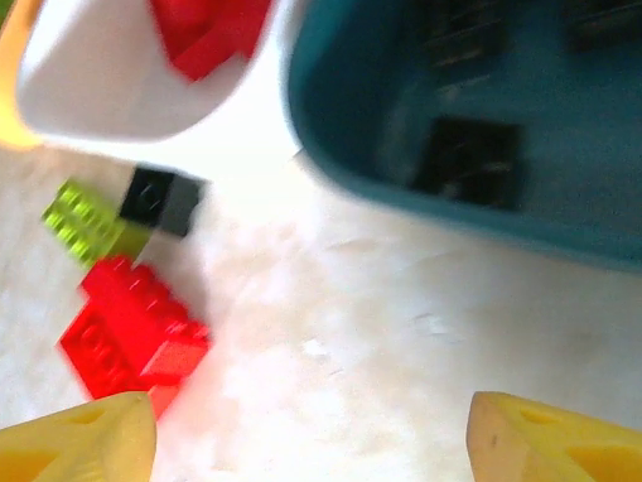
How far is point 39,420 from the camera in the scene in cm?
7.7

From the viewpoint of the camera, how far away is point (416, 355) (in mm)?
190

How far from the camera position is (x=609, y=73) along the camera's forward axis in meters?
0.182

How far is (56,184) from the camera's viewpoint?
1.042 ft

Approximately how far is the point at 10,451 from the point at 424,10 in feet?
0.655

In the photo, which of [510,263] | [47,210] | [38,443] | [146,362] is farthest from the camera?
[47,210]

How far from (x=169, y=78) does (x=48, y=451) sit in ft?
0.852

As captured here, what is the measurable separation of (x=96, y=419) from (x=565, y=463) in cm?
6.9

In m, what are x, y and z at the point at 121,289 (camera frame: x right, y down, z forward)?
(-0.090, 0.022, 0.222)

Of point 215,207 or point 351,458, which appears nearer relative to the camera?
point 351,458

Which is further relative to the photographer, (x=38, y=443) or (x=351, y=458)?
(x=351, y=458)

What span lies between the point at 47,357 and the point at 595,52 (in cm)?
30.7

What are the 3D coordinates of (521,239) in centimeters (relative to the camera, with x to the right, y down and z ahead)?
(4.9, 0.0, 12.2)

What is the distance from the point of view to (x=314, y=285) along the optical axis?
0.216 metres

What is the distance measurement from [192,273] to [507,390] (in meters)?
0.153

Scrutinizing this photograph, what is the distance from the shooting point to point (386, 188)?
139mm

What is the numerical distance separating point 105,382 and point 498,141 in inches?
7.74

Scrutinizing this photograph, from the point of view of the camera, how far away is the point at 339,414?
0.643ft

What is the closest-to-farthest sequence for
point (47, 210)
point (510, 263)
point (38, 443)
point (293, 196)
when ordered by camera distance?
1. point (38, 443)
2. point (510, 263)
3. point (293, 196)
4. point (47, 210)

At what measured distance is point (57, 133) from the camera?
0.718 ft

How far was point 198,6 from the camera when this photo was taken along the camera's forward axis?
243 millimetres

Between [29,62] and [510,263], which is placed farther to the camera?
[29,62]

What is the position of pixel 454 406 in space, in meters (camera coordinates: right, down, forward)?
(0.048, 0.059, 0.179)
